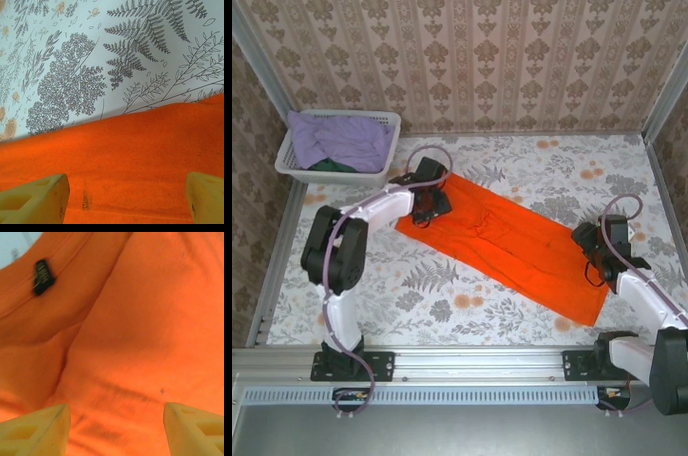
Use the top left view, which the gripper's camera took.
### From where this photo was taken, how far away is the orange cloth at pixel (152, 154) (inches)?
6.1 in

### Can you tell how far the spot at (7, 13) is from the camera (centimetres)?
33.2 cm

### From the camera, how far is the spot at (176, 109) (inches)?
5.7 in

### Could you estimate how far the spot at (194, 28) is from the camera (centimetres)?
14.5 cm

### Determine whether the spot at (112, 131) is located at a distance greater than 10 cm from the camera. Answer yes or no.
yes

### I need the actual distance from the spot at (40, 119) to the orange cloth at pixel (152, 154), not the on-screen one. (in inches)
6.4 in

